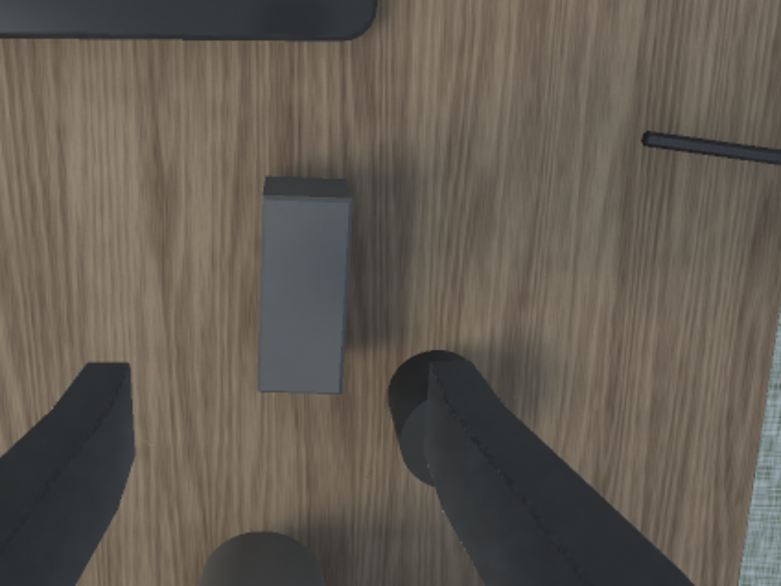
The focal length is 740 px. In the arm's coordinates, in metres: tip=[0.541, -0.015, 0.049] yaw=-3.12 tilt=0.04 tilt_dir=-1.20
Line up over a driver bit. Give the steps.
Driver bit: pixel (722, 150)
Spot straight below the gripper: (283, 304)
Offset right in the picture ~ 0.144 m
Offset up in the picture ~ 0.043 m
Picture right, in the arm's axes = (cos(yaw), sin(yaw)) = (cos(-3.12), sin(-3.12)) = (-1.000, -0.022)
Picture up, in the arm's axes = (-sin(yaw), cos(yaw)) = (0.022, -1.000)
Move = offset right * picture right + offset up * picture up = 0.144 * (-1.000, -0.022) + 0.043 * (0.022, -1.000) = (-0.143, -0.046) m
Target = tip + move = (0.541, -0.015) + (-0.143, -0.046) = (0.398, -0.061) m
Distance to move = sqrt((-0.143)**2 + (-0.046)**2) = 0.150 m
Lined up already (within 0.02 m)? 0.150 >= 0.02, so no
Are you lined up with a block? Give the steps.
Block: pixel (303, 284)
Spot straight below the gripper: (283, 304)
Offset right in the picture ~ 0.006 m
Offset up in the picture ~ 0.006 m
Picture right, in the arm's axes = (cos(yaw), sin(yaw)) = (cos(-3.12), sin(-3.12)) = (-1.000, -0.022)
Picture up, in the arm's axes = (-sin(yaw), cos(yaw)) = (0.022, -1.000)
Move = offset right * picture right + offset up * picture up = 0.006 * (-1.000, -0.022) + 0.006 * (0.022, -1.000) = (-0.006, -0.006) m
Target = tip + move = (0.541, -0.015) + (-0.006, -0.006) = (0.535, -0.021) m
Distance to move = sqrt((-0.006)**2 + (-0.006)**2) = 0.008 m
Lined up (within 0.02 m)? 0.008 < 0.02, so yes
